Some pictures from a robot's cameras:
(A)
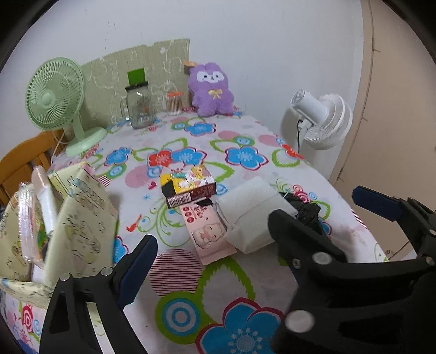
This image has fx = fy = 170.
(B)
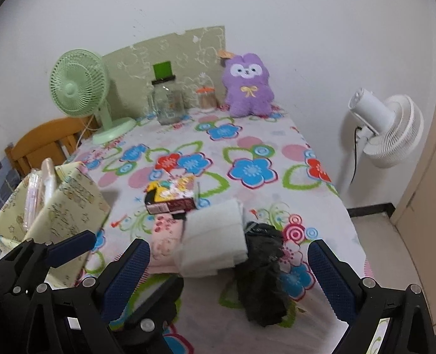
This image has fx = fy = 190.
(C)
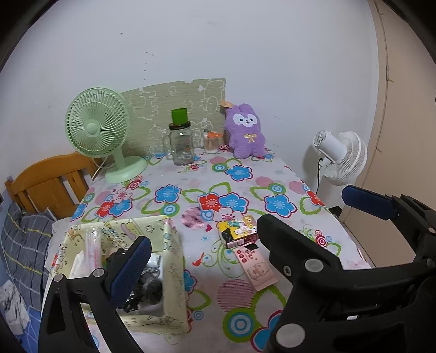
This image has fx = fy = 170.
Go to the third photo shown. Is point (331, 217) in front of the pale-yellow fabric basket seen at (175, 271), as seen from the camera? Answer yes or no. no
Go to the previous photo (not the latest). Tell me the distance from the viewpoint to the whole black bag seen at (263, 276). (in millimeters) About 145mm.
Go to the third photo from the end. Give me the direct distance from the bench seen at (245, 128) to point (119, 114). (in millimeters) Around 471mm, point to point.
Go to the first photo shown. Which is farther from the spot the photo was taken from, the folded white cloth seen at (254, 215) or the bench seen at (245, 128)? It's the bench.
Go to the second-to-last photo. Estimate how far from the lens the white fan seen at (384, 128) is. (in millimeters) About 435mm.
